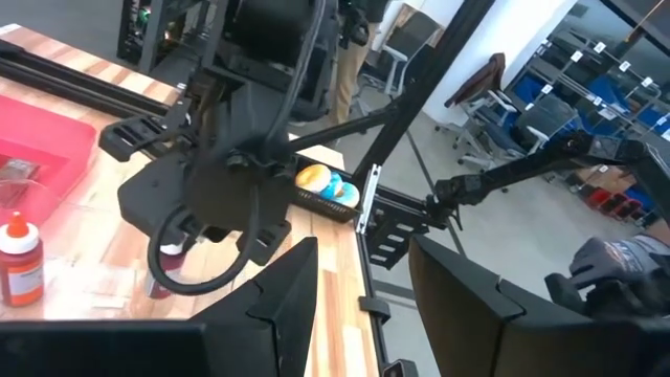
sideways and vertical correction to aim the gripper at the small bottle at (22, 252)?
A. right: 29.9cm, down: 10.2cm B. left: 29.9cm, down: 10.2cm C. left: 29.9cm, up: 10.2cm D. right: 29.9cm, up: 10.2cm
B

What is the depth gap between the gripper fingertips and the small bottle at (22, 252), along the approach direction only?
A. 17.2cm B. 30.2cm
A

